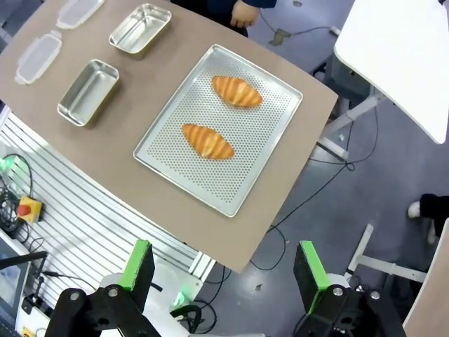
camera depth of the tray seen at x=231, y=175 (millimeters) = 653
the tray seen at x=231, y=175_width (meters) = 0.311
